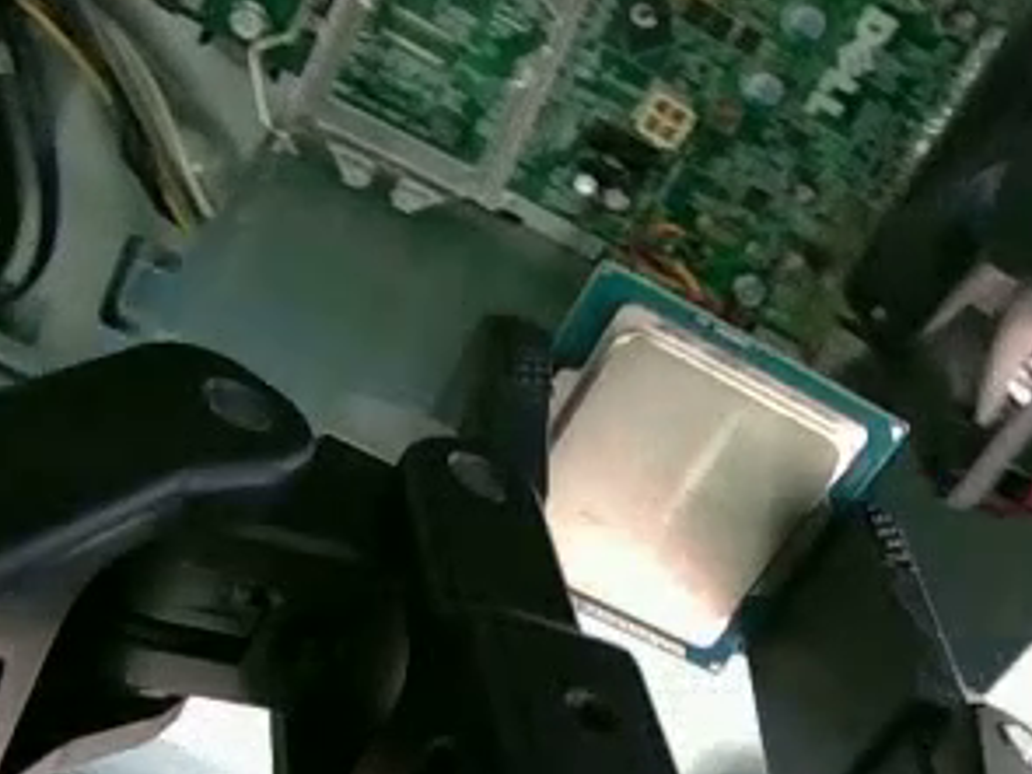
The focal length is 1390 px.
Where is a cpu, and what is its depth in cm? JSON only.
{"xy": [683, 457], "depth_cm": 14.7}
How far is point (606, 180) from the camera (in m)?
0.322
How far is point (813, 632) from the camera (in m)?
0.148
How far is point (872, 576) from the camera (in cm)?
14.1
